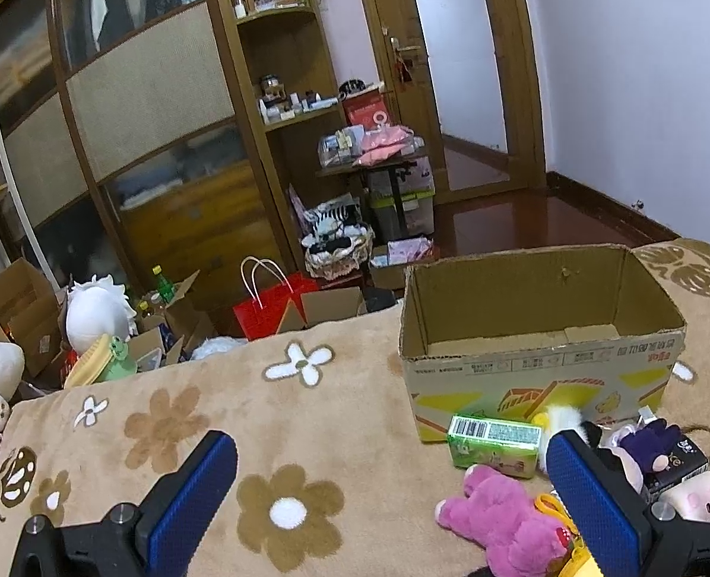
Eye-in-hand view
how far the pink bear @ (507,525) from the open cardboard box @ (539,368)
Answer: The straight-line distance between the pink bear @ (507,525) and the open cardboard box @ (539,368) is 11.9 centimetres.
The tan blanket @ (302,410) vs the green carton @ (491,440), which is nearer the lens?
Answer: Comparing the tan blanket @ (302,410) with the green carton @ (491,440), the nearer to the camera is the green carton.
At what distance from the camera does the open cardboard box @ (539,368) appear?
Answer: From where the picture was taken, the open cardboard box @ (539,368) is about 24.1 centimetres away.
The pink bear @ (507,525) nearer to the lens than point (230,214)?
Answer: Yes.
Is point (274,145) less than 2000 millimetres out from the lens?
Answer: Yes.
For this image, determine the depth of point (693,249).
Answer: Point (693,249) lies at roughly 44.5 centimetres from the camera.
